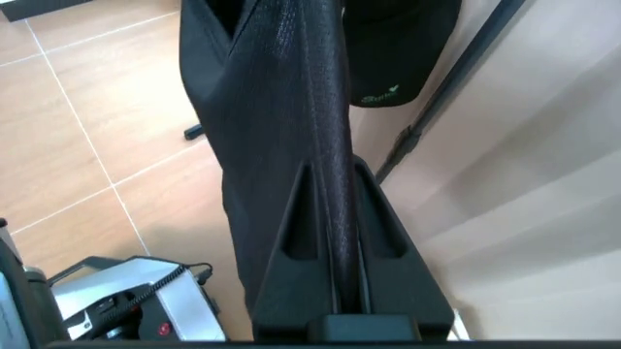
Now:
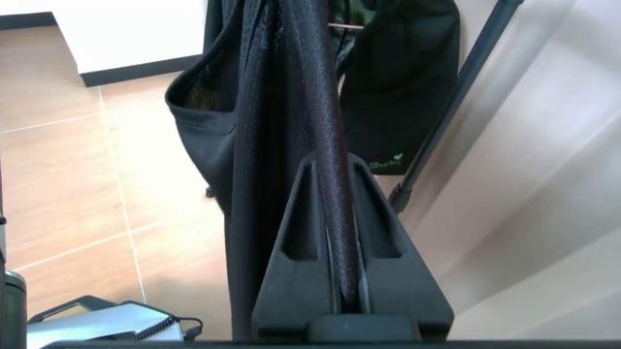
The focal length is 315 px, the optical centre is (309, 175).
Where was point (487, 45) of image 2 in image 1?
out of view
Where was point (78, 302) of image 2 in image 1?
[83, 264]
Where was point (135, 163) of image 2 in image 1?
[99, 110]
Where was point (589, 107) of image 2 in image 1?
[602, 31]
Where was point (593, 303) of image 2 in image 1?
[571, 215]
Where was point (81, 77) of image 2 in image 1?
[1, 9]
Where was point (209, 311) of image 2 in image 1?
[213, 253]
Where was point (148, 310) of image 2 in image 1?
[157, 262]
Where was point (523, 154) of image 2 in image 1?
[524, 82]
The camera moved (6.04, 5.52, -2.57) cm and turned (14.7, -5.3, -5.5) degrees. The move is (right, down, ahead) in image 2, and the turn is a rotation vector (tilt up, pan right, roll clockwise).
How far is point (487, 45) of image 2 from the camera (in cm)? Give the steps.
In image 1: out of view, so can't triangulate
Depth ≈ 36.2 cm
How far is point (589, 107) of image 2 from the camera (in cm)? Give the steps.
In image 1: (602, 31)
Lens distortion: small
Without the rotation = (602, 31) rotated by (-14.7, 5.3, 5.5) degrees = (646, 141)
Disparity in x = 646 - 589 = 57 px
Pixels from centre = 646 - 309 = 337 px
Depth = (focal length × move right - pixels from centre × move ahead) / disparity = (315 × 6.04 - 337 × (-2.57)) / 57 = (1902.6 - (-866.09)) / 57 = 2768.69 / 57 = 48.6 cm
